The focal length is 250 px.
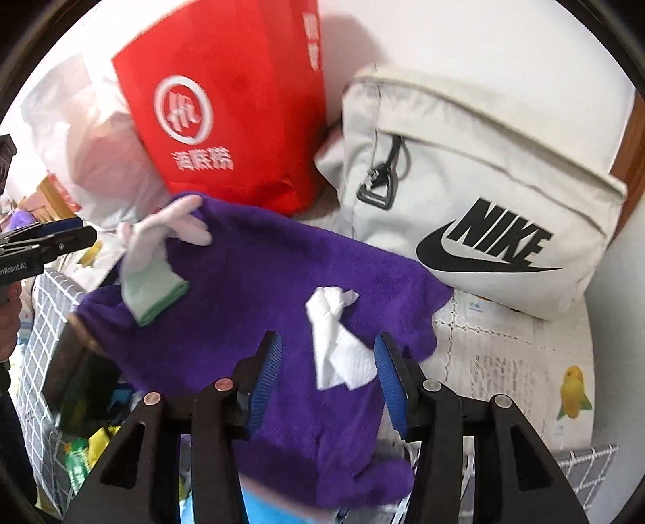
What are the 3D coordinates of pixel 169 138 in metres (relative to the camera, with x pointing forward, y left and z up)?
(0.218, 0.187, 0.161)

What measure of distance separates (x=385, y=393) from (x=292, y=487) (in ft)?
0.343

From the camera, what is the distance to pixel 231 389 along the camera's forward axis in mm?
71

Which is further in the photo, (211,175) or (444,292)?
(211,175)

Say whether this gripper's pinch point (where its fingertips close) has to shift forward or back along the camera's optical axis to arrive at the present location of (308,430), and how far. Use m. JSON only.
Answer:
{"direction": "forward", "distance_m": 0.030}

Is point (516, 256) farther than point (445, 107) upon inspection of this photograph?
Yes

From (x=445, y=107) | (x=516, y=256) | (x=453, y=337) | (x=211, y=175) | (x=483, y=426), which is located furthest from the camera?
(x=211, y=175)

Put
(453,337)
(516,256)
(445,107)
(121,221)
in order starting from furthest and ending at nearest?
(121,221), (453,337), (516,256), (445,107)

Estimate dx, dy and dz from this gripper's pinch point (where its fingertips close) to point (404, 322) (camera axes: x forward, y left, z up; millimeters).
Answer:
(47, -57, 1)

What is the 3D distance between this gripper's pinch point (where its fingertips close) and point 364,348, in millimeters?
62

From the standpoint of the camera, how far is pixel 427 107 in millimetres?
150

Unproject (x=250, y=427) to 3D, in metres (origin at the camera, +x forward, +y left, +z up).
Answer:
(0.063, 0.024, -0.047)

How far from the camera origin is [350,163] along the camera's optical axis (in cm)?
21.4

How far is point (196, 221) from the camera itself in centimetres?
26.7

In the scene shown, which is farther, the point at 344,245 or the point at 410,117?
the point at 344,245

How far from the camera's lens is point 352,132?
198mm

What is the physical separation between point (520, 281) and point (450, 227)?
8.9 cm

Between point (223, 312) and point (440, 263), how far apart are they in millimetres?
204

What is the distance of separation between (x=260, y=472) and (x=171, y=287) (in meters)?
0.197

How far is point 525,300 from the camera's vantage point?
0.186m

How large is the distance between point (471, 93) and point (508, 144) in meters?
0.051

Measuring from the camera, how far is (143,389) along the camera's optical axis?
14.7 cm

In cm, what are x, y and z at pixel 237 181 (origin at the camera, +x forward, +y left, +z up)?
(25.1, 10.1, 10.3)

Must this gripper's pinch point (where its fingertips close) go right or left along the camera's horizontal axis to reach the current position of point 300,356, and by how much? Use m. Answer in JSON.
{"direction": "left", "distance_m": 0.024}

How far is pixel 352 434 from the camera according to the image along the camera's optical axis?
0.140m

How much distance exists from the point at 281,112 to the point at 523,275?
0.842ft

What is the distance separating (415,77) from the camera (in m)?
0.143
